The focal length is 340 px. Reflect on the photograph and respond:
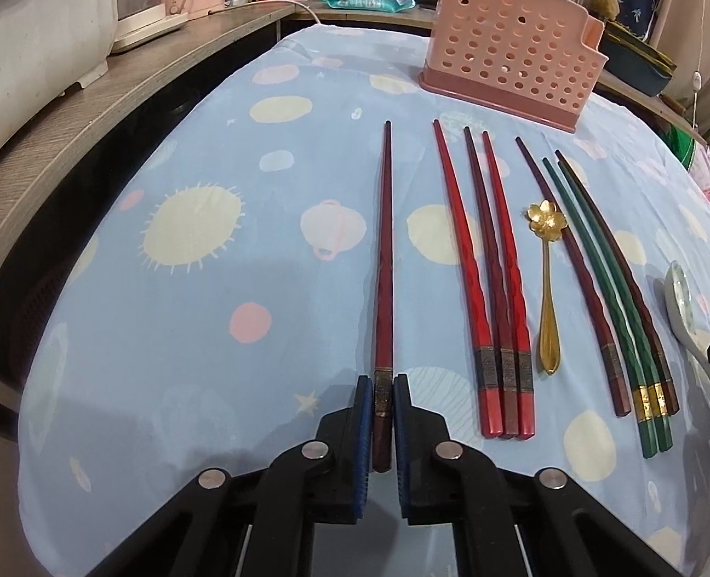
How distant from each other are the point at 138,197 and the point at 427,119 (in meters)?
0.231

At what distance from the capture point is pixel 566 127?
289 mm

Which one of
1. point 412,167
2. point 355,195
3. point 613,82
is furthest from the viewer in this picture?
point 613,82

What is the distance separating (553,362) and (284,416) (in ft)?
0.402

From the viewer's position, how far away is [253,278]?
0.516ft

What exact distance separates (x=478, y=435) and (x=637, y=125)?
0.640 m

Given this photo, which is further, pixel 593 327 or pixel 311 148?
pixel 311 148

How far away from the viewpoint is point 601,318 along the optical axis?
150mm

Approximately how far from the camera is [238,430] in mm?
119

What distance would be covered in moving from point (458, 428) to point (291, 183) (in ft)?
0.532

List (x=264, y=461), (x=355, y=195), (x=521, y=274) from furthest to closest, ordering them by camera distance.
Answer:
(x=355, y=195) > (x=521, y=274) > (x=264, y=461)

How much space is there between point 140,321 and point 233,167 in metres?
0.117

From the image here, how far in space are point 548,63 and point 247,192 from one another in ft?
0.996

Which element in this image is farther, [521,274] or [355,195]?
[355,195]

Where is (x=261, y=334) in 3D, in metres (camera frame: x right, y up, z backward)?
(-0.041, -0.020, -0.142)

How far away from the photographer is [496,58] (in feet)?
0.813

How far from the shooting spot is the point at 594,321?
15.2 cm

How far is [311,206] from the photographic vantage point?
0.609 ft

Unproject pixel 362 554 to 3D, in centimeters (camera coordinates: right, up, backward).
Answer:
(0.1, -9.5, -9.3)

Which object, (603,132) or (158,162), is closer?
(158,162)

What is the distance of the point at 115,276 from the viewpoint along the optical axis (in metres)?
0.155

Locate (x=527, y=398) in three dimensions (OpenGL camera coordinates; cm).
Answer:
(7.3, -4.7, -12.5)

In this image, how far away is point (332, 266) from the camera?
16.3cm
